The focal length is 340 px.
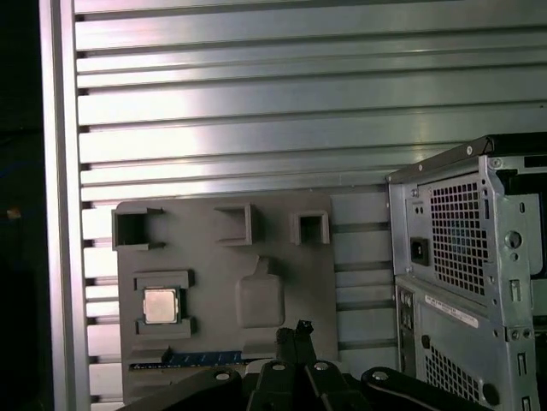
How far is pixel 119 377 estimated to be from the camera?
1.136ft

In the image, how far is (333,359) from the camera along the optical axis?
13.41 inches

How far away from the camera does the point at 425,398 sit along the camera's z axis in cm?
9.4

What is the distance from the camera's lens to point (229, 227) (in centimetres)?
34.4

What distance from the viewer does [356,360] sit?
34.5 cm

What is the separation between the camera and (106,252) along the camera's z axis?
0.351m

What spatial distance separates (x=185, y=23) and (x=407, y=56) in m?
0.237

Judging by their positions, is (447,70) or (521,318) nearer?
(521,318)

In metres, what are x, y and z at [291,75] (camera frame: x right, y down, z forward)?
(0.020, -0.141, 0.355)

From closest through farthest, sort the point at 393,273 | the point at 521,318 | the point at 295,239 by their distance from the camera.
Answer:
the point at 521,318 < the point at 295,239 < the point at 393,273

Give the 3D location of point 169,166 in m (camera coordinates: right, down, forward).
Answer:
(-0.107, -0.046, 0.355)

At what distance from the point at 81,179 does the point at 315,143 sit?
0.817 feet

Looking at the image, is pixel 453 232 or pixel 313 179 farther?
pixel 313 179

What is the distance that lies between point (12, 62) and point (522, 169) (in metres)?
1.587

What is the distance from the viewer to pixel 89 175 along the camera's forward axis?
355mm

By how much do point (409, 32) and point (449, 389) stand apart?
0.337 m

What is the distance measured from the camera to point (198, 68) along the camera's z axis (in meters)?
0.356

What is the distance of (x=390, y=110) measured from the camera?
354 millimetres

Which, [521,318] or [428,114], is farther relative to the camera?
[428,114]

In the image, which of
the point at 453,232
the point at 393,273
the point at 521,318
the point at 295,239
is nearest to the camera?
the point at 521,318

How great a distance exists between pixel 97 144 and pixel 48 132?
54mm

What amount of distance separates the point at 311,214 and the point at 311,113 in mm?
115

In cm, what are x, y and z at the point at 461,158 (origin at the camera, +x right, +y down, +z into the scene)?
(11.6, -3.2, 20.7)
